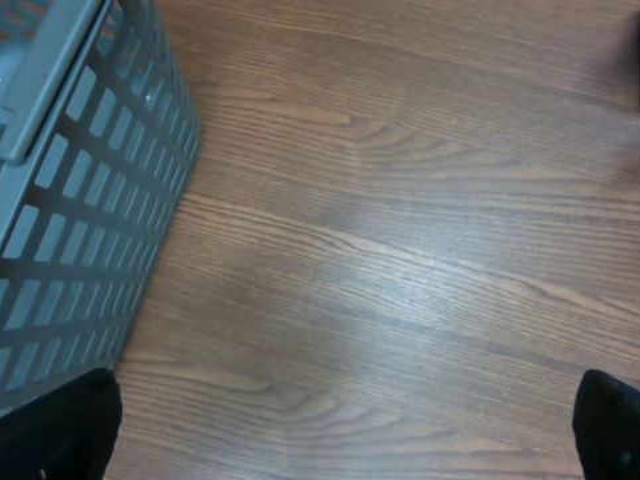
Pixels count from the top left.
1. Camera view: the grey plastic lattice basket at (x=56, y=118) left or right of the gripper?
Left.
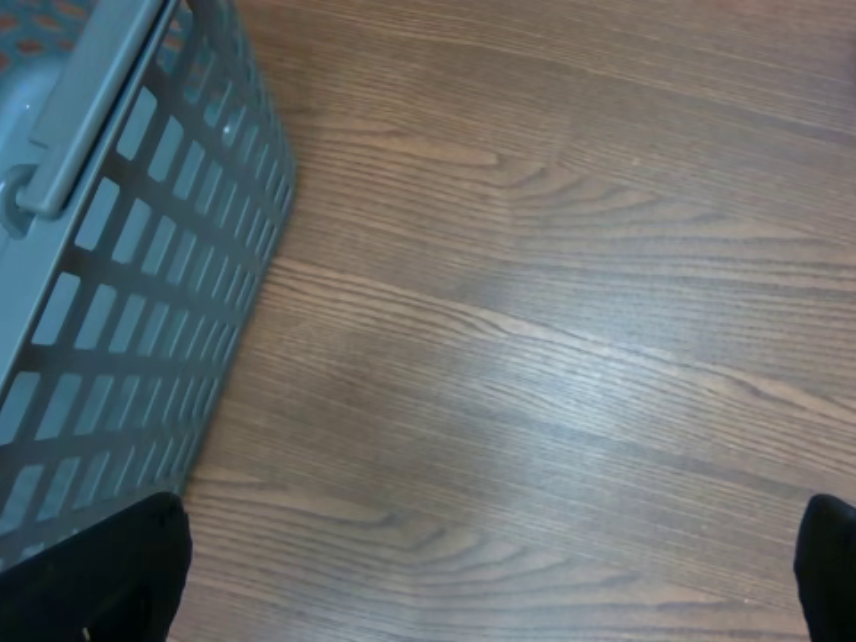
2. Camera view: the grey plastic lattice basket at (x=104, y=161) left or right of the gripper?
Left.
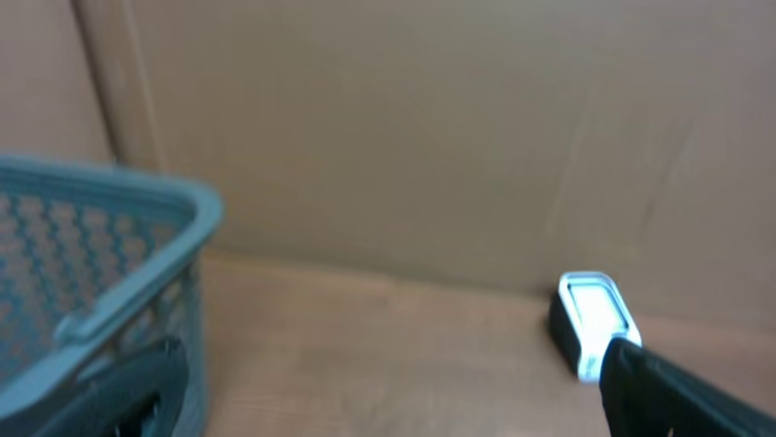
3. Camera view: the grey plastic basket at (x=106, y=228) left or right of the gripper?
Left.
